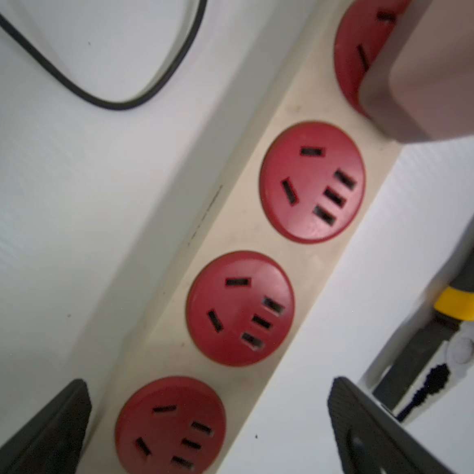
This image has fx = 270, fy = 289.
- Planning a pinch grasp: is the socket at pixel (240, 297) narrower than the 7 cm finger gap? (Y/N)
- Y
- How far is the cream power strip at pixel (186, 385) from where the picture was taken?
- Approximately 8.6 cm
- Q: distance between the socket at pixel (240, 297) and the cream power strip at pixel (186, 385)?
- Approximately 3.1 cm
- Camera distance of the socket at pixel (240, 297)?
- Approximately 8.5 cm
